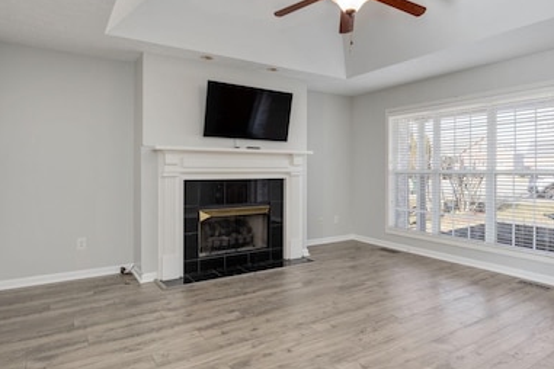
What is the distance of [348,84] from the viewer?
546cm

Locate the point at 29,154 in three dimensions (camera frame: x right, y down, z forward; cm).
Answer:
(-246, -31, 427)

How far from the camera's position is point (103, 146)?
181 inches

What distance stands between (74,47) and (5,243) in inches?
81.3

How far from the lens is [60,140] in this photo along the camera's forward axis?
4.39 metres

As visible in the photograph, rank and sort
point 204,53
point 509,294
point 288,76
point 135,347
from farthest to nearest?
point 288,76, point 204,53, point 509,294, point 135,347

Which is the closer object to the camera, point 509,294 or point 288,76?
point 509,294

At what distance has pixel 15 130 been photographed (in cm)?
420

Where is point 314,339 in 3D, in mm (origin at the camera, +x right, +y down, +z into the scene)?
(284, 1093, 2775)

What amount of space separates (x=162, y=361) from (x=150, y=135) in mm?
2444

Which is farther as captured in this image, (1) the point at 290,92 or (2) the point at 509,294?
(1) the point at 290,92

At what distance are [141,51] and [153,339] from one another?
9.28ft

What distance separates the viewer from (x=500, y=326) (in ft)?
9.26

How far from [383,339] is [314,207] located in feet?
11.2

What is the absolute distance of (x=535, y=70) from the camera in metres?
3.78

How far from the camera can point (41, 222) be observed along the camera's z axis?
4342 millimetres

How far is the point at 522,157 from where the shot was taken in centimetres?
403

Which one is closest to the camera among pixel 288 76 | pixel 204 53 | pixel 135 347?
pixel 135 347

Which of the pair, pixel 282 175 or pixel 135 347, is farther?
pixel 282 175

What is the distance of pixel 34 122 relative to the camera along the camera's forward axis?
14.0ft

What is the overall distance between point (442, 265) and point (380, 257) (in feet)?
2.66

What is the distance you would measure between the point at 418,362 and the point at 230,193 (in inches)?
118

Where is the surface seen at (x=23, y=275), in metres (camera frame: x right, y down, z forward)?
(-2.50, 0.91, 4.29)
